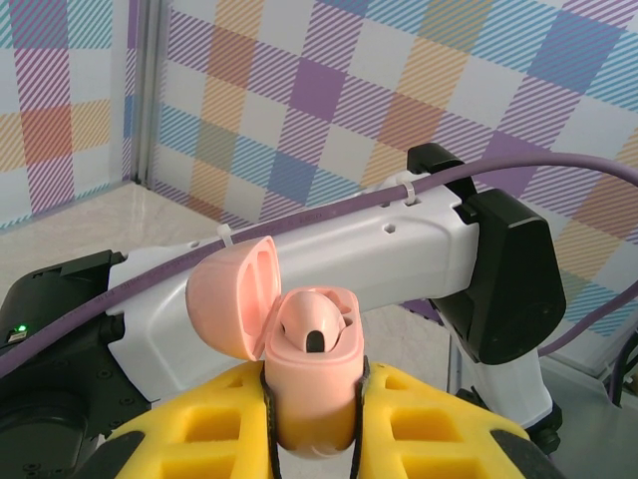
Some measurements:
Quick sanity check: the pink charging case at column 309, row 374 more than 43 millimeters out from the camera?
yes

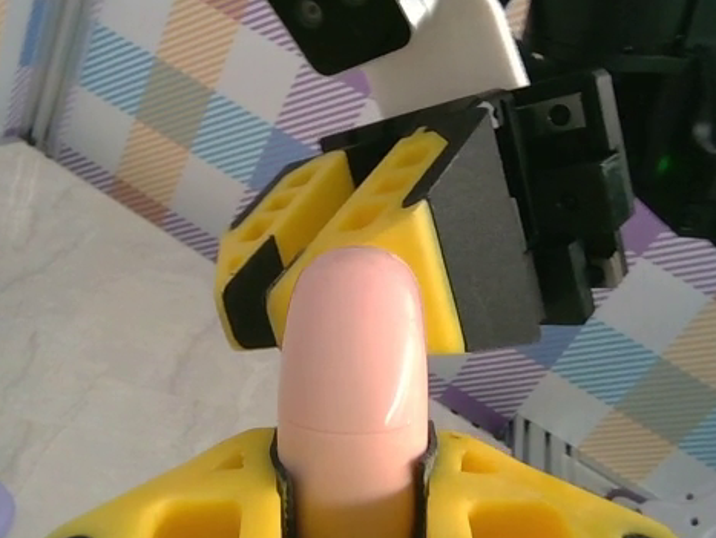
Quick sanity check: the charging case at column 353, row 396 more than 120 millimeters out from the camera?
no

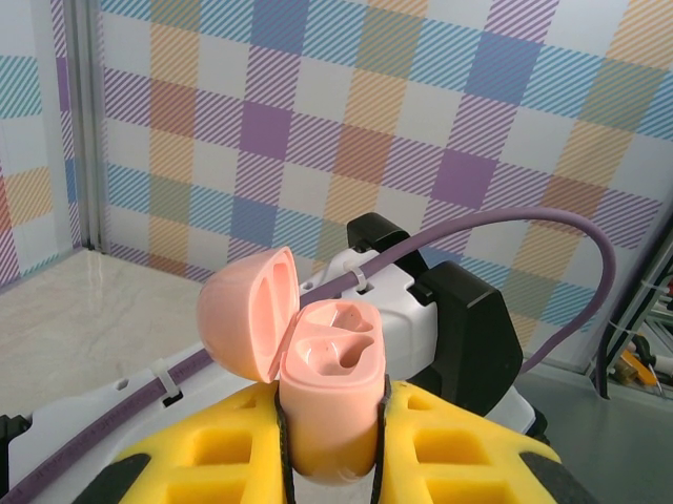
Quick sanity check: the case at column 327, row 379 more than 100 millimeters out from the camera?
no

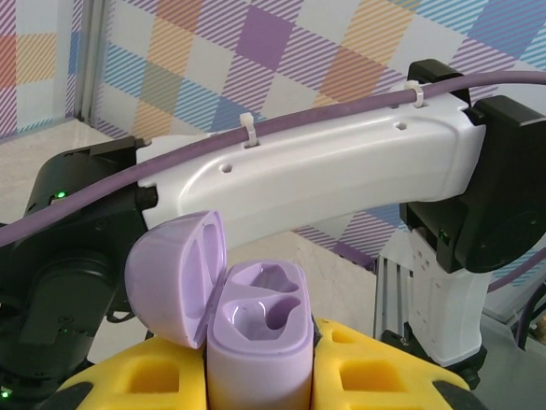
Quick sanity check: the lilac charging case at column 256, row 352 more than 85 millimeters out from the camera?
no

